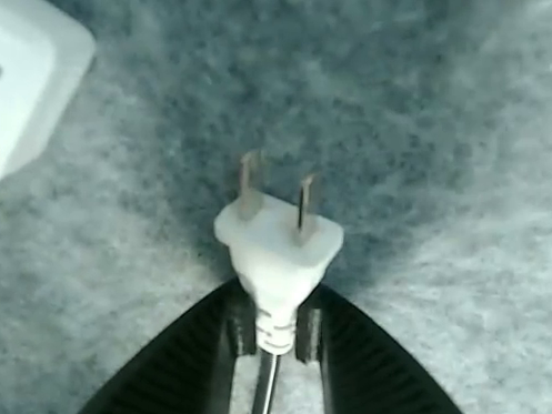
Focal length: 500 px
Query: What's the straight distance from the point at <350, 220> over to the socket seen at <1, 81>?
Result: 7.0 centimeters
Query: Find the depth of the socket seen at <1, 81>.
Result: 8.9 centimeters
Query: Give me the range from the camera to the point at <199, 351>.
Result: 10.2 centimeters
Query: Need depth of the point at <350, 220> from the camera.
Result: 10.9 centimeters
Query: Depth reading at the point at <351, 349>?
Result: 10.2 centimeters
